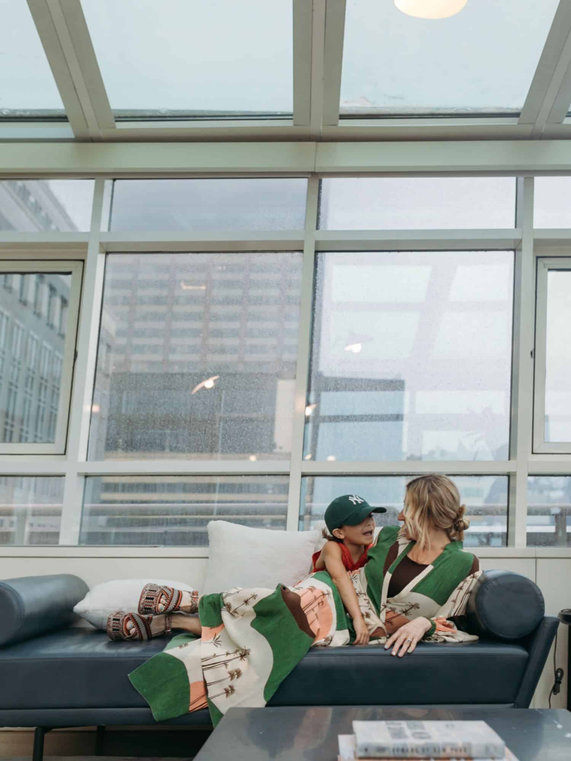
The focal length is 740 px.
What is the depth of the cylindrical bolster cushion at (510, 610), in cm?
247.1
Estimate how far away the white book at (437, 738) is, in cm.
134.3
